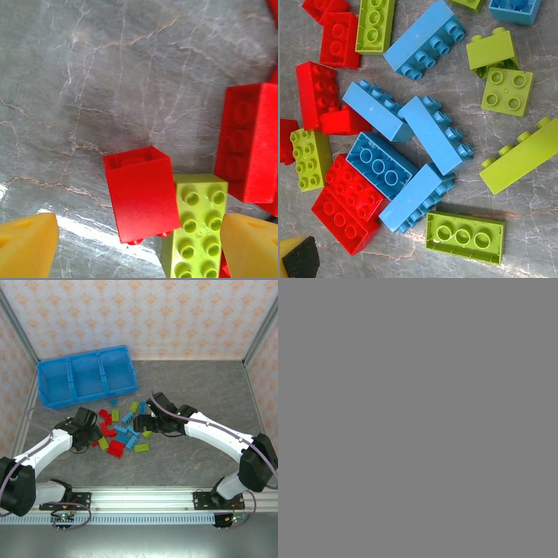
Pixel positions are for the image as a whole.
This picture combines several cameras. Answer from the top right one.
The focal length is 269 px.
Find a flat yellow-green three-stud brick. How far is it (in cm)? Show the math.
Position in the image: (465, 237)
Edges: (425, 231), (503, 243)
Size in the image = √((503 − 425)² + (243 − 231)²) = 79 px
Physical size ≈ 6.5 cm
Distance = focal length × physical size / size in the image = 269 × 6.5 / 79 = 22.1 cm
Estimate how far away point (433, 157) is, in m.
0.203
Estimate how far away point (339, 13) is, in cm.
24.5
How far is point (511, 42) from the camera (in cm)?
18.1
